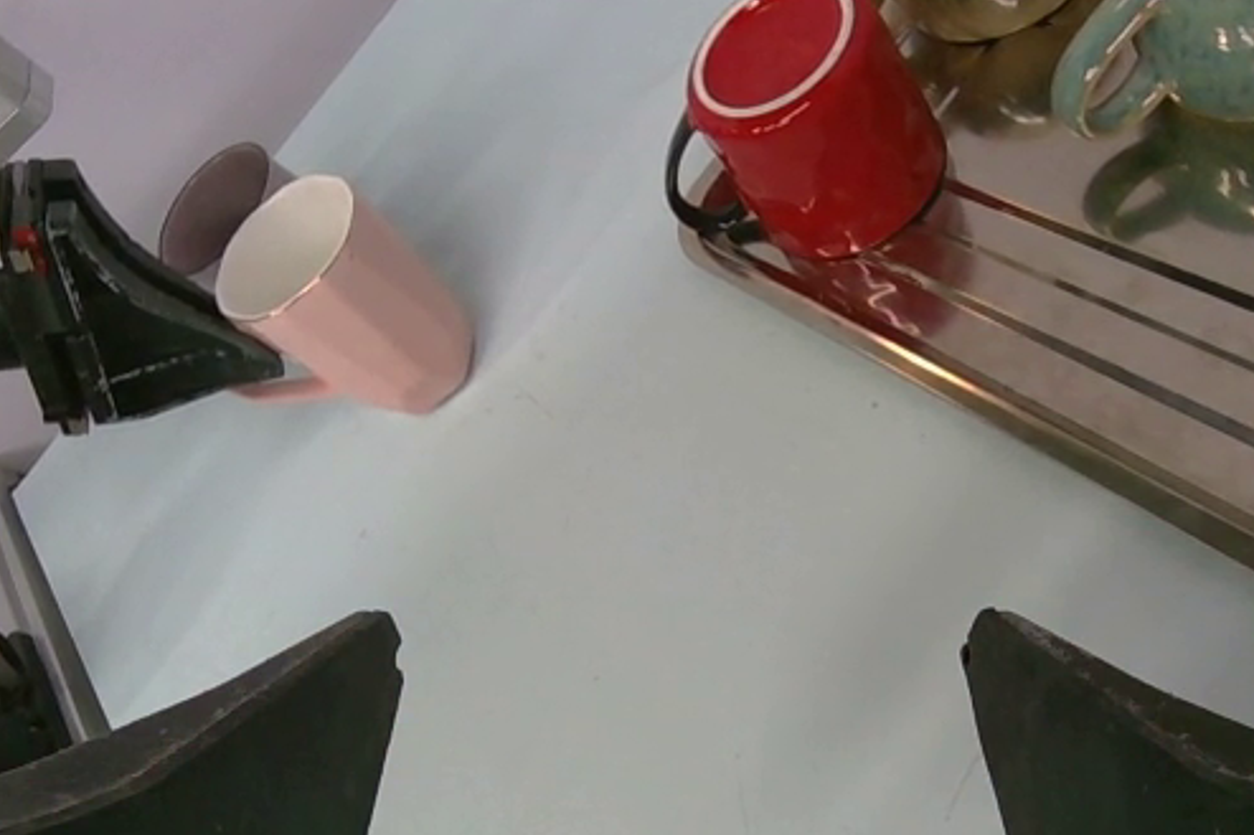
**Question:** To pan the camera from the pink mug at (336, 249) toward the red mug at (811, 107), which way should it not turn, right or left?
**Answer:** left

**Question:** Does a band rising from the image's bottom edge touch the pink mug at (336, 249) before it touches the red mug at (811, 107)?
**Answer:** yes

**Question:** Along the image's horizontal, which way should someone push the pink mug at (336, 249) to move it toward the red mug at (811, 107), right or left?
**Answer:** right

